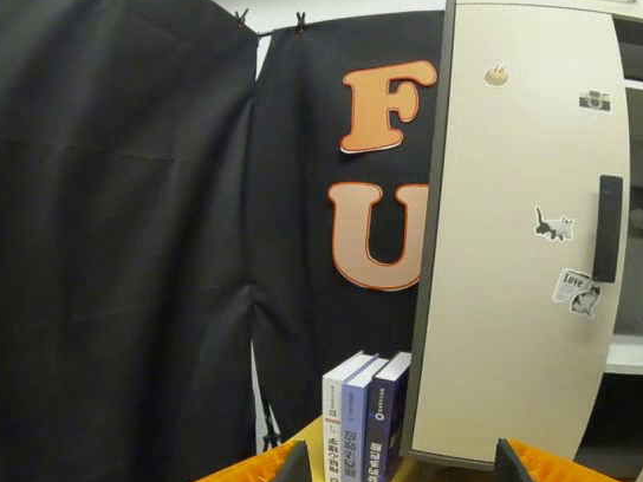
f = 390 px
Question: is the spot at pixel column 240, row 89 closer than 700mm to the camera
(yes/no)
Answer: No.

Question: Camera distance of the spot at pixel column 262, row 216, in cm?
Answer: About 118.6cm.

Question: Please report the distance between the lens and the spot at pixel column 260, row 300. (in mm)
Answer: About 1183mm.

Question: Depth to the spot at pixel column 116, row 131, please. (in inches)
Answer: About 30.6in.

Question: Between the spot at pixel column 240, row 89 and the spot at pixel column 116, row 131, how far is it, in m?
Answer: About 0.530m.

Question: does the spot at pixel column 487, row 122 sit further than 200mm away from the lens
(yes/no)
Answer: Yes.

